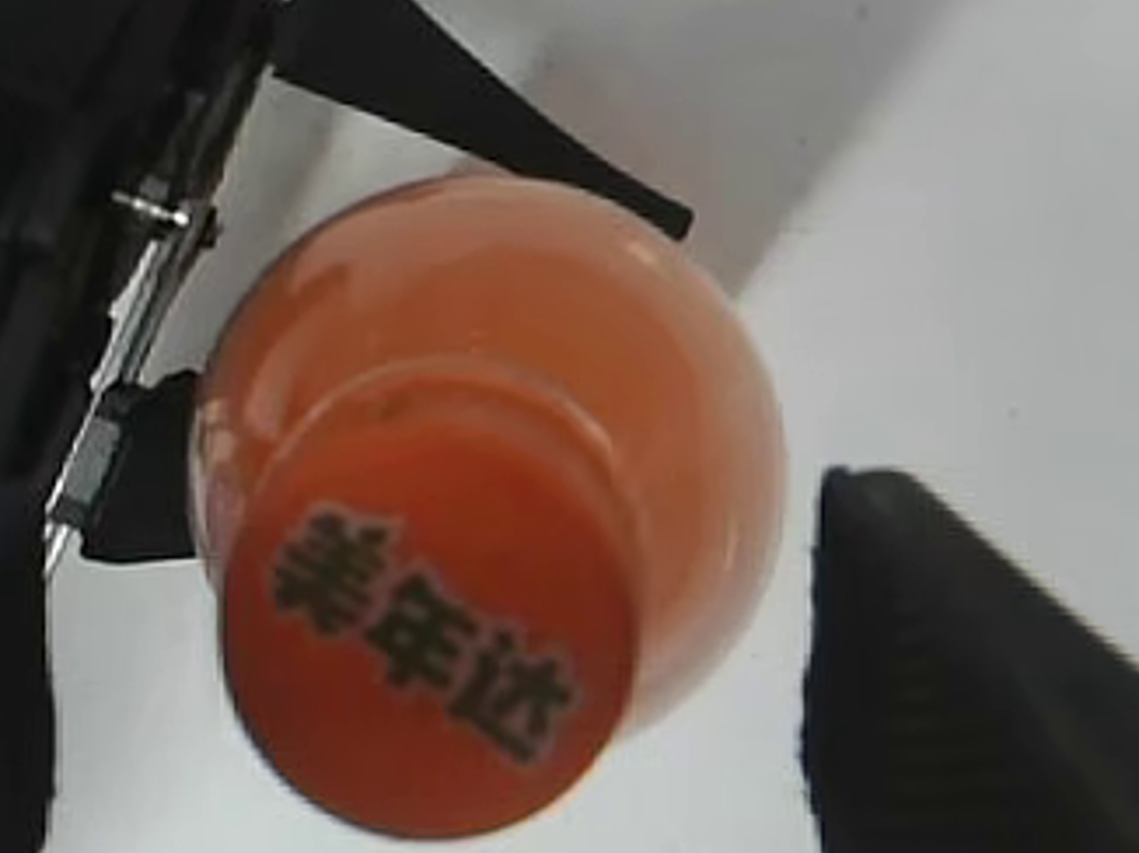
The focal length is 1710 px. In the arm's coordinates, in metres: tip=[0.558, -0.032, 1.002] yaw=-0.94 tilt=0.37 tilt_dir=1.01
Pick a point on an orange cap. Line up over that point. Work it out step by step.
Orange cap: pixel (431, 571)
Spot straight below the gripper: (436, 615)
Error right in the image ≈ 0.001 m
Error up in the image ≈ 0.007 m
Image right, in the arm's axes = (cos(yaw), sin(yaw)) = (cos(-0.94), sin(-0.94)) = (0.590, -0.808)
Image up, in the arm's axes = (-sin(yaw), cos(yaw)) = (0.808, 0.590)
Move = error right · image right + error up · image up = 0.001 · (0.590, -0.808) + 0.007 · (0.808, 0.590) = (0.006, 0.003) m
New position = tip + move = (0.558, -0.032) + (0.006, 0.003) = (0.564, -0.029) m
Distance to move = √(0.006² + 0.003²) = 0.007 m
Already lined up (within 0.02 m)? 0.007 < 0.02, so yes
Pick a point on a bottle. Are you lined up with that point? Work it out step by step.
Bottle: pixel (487, 456)
Spot straight below the gripper: (436, 615)
Error right in the image ≈ 0.004 m
Error up in the image ≈ 0.013 m
Image right, in the arm's axes = (cos(yaw), sin(yaw)) = (cos(-0.94), sin(-0.94)) = (0.590, -0.808)
Image up, in the arm's axes = (-sin(yaw), cos(yaw)) = (0.808, 0.590)
Move = error right · image right + error up · image up = 0.004 · (0.590, -0.808) + 0.013 · (0.808, 0.590) = (0.013, 0.004) m
New position = tip + move = (0.558, -0.032) + (0.013, 0.004) = (0.571, -0.028) m
Distance to move = √(0.013² + 0.004²) = 0.014 m
Lined up (within 0.02 m)? 0.014 < 0.02, so yes
